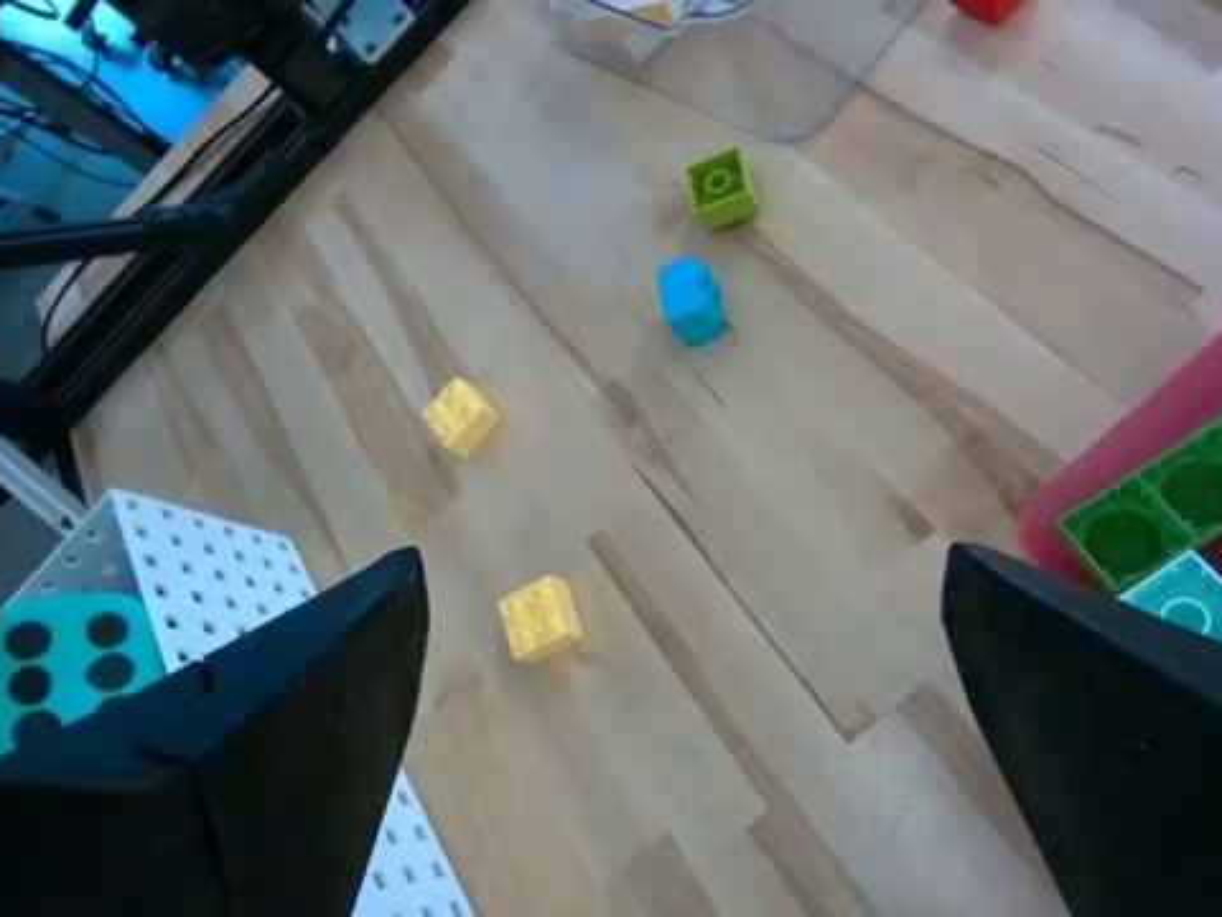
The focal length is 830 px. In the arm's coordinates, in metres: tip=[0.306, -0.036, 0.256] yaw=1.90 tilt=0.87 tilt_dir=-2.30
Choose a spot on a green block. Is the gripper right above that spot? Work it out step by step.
Green block: at (724, 202)
Spot straight below the gripper: (987, 716)
Gap right in the picture ≈ -0.088 m
Gap up in the picture ≈ 0.255 m
Picture right, in the arm's axes = (cos(yaw), sin(yaw)) = (cos(1.90), sin(1.90)) = (-0.323, 0.946)
Picture up, in the arm's axes = (-sin(yaw), cos(yaw)) = (-0.946, -0.323)
Move = gap right * picture right + gap up * picture up = -0.088 * (-0.323, 0.946) + 0.255 * (-0.946, -0.323) = (-0.213, -0.166) m
Target = tip + move = (0.306, -0.036) + (-0.213, -0.166) = (0.093, -0.202) m
Length of the move = sqrt((-0.213)^2 + (-0.166)^2) = 0.270 m
Lined up (within 0.02 m)? 0.270 >= 0.02, so no
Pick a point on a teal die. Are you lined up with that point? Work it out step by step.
Teal die: at (29, 676)
Spot straight below the gripper: (987, 716)
Gap right in the picture ≈ -0.342 m
Gap up in the picture ≈ 0.013 m
Picture right, in the arm's axes = (cos(yaw), sin(yaw)) = (cos(1.90), sin(1.90)) = (-0.323, 0.946)
Picture up, in the arm's axes = (-sin(yaw), cos(yaw)) = (-0.946, -0.323)
Move = gap right * picture right + gap up * picture up = -0.342 * (-0.323, 0.946) + 0.013 * (-0.946, -0.323) = (0.098, -0.328) m
Target = tip + move = (0.306, -0.036) + (0.098, -0.328) = (0.404, -0.364) m
Length of the move = sqrt(0.098^2 + (-0.328)^2) = 0.342 m
Lined up (within 0.02 m)? 0.342 >= 0.02, so no
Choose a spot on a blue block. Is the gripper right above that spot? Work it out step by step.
Blue block: at (691, 291)
Spot straight below the gripper: (987, 716)
Gap right in the picture ≈ -0.103 m
Gap up in the picture ≈ 0.201 m
Picture right, in the arm's axes = (cos(yaw), sin(yaw)) = (cos(1.90), sin(1.90)) = (-0.323, 0.946)
Picture up, in the arm's axes = (-sin(yaw), cos(yaw)) = (-0.946, -0.323)
Move = gap right * picture right + gap up * picture up = -0.103 * (-0.323, 0.946) + 0.201 * (-0.946, -0.323) = (-0.157, -0.162) m
Target = tip + move = (0.306, -0.036) + (-0.157, -0.162) = (0.149, -0.198) m
Length of the move = sqrt((-0.157)^2 + (-0.162)^2) = 0.226 m
Lined up (within 0.02 m)? 0.226 >= 0.02, so no
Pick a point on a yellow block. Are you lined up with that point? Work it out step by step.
Yellow block: at (538, 610)
Spot straight below the gripper: (987, 716)
Gap right in the picture ≈ -0.195 m
Gap up in the picture ≈ 0.054 m
Picture right, in the arm's axes = (cos(yaw), sin(yaw)) = (cos(1.90), sin(1.90)) = (-0.323, 0.946)
Picture up, in the arm's axes = (-sin(yaw), cos(yaw)) = (-0.946, -0.323)
Move = gap right * picture right + gap up * picture up = -0.195 * (-0.323, 0.946) + 0.054 * (-0.946, -0.323) = (0.012, -0.202) m
Target = tip + move = (0.306, -0.036) + (0.012, -0.202) = (0.318, -0.238) m
Length of the move = sqrt(0.012^2 + (-0.202)^2) = 0.202 m
Lined up (within 0.02 m)? 0.202 >= 0.02, so no
